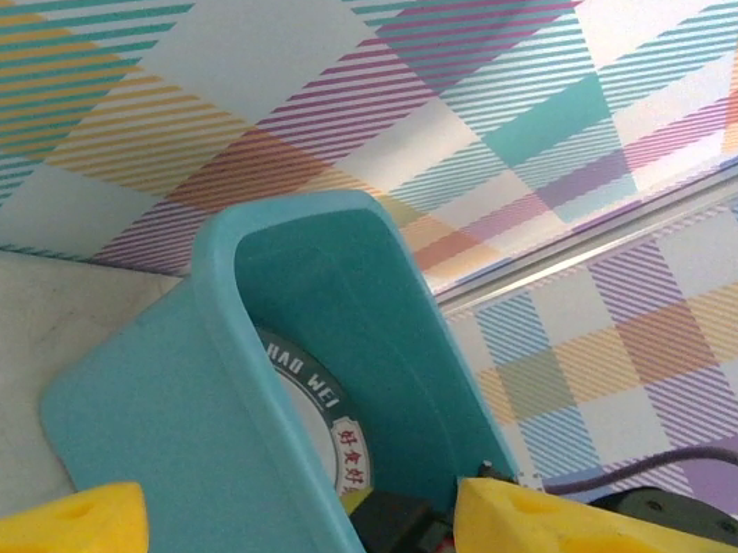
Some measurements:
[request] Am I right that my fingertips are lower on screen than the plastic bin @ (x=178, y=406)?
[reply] yes
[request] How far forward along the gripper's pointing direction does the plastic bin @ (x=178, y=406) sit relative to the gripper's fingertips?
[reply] 13.8 cm
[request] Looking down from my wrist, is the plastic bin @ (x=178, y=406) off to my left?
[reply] yes
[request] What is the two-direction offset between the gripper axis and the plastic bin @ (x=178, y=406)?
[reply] left 5.4 cm / down 8.1 cm
